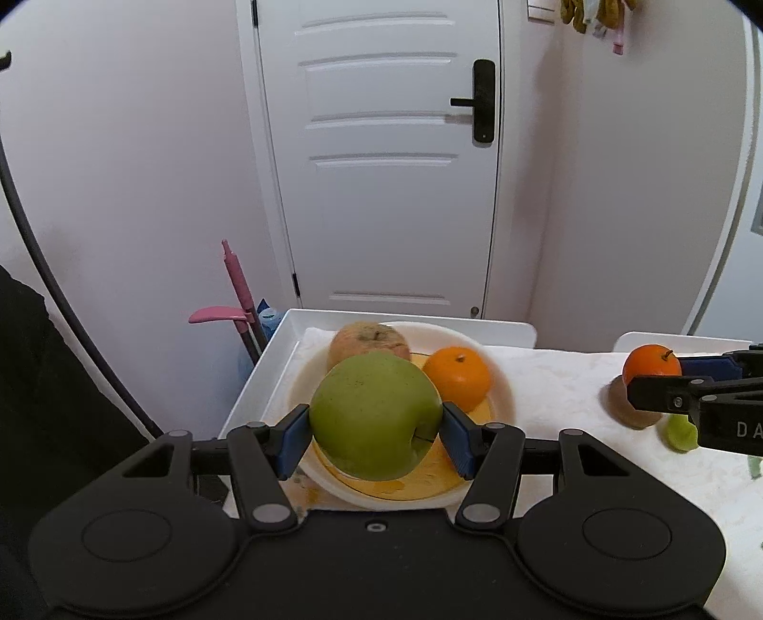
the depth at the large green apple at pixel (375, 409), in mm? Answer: Approximately 124 mm.
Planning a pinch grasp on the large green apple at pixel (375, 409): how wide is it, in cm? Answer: Approximately 4.9 cm.
